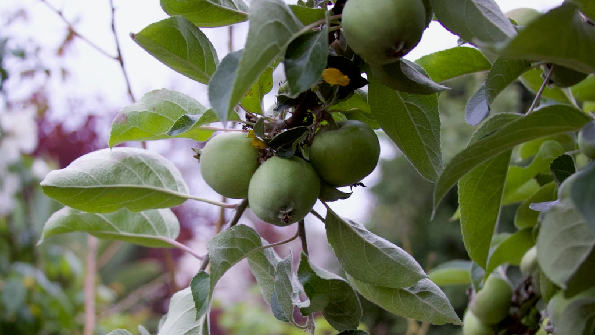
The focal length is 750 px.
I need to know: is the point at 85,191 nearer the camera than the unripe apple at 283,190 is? Nope.
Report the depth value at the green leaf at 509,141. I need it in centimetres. 47.9 cm.
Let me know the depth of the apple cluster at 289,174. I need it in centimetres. 51.8 cm.
